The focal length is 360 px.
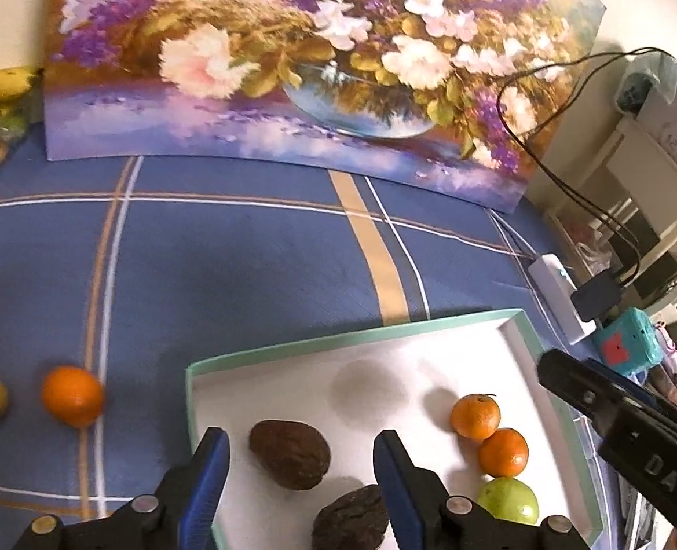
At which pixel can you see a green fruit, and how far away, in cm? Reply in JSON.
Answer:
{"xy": [509, 499], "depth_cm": 17.4}

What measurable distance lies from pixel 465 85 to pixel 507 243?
0.687 feet

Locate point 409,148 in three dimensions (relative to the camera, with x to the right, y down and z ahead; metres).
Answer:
(0.081, -0.145, 0.381)

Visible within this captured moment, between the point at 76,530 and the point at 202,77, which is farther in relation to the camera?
the point at 202,77

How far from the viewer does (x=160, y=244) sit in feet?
0.767

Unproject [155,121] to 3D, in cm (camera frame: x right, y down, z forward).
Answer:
(-16.1, -15.1, 27.8)

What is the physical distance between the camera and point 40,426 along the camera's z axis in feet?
0.431

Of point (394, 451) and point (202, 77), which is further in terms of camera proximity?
point (202, 77)

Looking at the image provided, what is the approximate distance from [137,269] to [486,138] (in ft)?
1.325

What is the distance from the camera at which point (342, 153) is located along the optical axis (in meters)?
0.364

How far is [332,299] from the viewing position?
25.6 cm

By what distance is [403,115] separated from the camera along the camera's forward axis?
0.352 metres

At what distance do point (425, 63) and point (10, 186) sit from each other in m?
0.417

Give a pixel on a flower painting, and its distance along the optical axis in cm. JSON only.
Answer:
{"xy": [321, 51], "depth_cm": 28.6}

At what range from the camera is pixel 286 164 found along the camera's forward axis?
35.4cm

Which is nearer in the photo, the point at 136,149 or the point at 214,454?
the point at 214,454

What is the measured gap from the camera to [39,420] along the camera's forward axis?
13.3cm

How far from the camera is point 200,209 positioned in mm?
269

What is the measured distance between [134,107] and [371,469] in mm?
349
